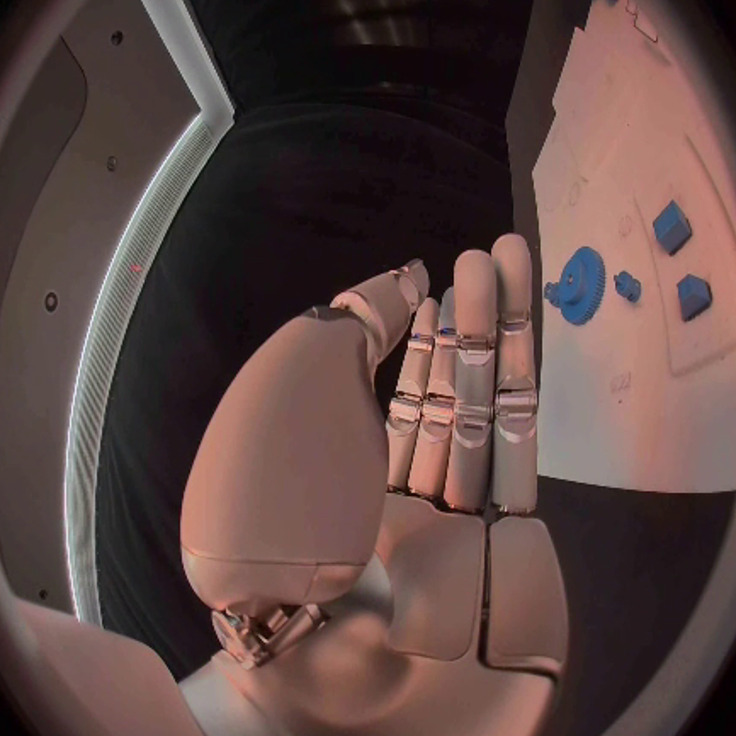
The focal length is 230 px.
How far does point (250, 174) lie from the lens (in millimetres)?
858

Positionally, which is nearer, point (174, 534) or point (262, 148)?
point (174, 534)

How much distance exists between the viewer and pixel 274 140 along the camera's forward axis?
878 mm

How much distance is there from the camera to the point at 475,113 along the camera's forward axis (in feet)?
2.521

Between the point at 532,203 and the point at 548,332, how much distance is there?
19.8 centimetres

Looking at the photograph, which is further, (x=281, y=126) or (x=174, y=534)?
(x=281, y=126)

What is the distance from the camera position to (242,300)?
75.4 cm

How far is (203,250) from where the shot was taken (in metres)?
0.817

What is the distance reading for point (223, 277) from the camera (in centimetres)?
78.0

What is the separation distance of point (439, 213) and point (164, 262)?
1272 millimetres

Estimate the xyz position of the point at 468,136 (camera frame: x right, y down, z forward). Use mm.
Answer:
(441, -796, 761)

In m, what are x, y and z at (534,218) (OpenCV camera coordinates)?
(0.268, -0.189, 0.287)

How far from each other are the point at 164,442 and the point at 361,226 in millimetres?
1025

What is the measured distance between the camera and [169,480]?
0.687m

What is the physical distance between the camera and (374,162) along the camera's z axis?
2.586 ft

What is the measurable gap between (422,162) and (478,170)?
0.229m

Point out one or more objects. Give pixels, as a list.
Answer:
- gear [580,283]
